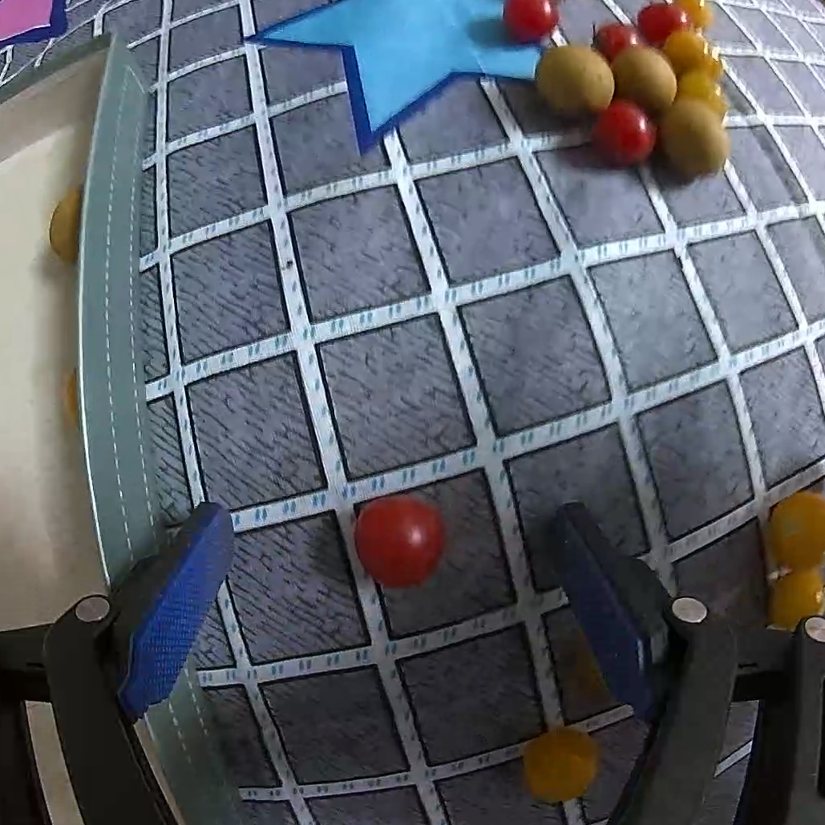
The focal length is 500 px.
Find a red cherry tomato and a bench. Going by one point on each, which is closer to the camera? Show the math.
Red cherry tomato: pixel (398, 541), depth ≈ 10.5 cm
Bench: pixel (467, 327), depth ≈ 13.0 cm
Compare the depths: 10.5 < 13.0
Closer to the camera: red cherry tomato
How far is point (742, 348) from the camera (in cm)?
12.3
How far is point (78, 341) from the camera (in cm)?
10.0
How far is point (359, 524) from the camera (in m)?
0.111
